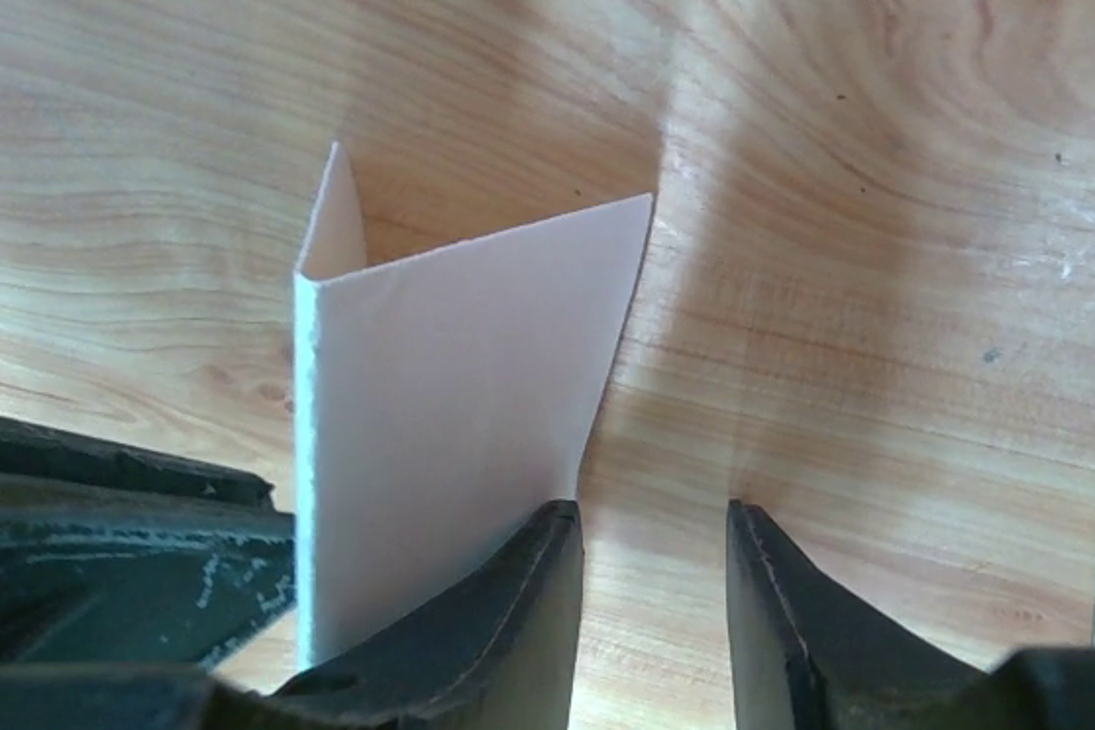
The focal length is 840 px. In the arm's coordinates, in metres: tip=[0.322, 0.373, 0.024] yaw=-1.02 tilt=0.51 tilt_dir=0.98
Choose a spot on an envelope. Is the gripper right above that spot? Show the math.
Envelope: pixel (456, 338)
Spot straight below the gripper: (630, 503)
Offset right in the image: about -0.014 m
Offset up in the image: about 0.042 m
Image right, in the arm's axes = (cos(yaw), sin(yaw)) = (cos(-1.02), sin(-1.02)) = (0.523, -0.852)
Image up, in the arm's axes = (-sin(yaw), cos(yaw)) = (0.852, 0.523)
Move = offset right * image right + offset up * image up = -0.014 * (0.523, -0.852) + 0.042 * (0.852, 0.523) = (0.028, 0.034) m
Goal = tip + move = (0.322, 0.373) + (0.028, 0.034) = (0.350, 0.407) m
Length of the move = sqrt(0.028^2 + 0.034^2) = 0.044 m
Lined up (within 0.02 m)? 0.044 >= 0.02, so no
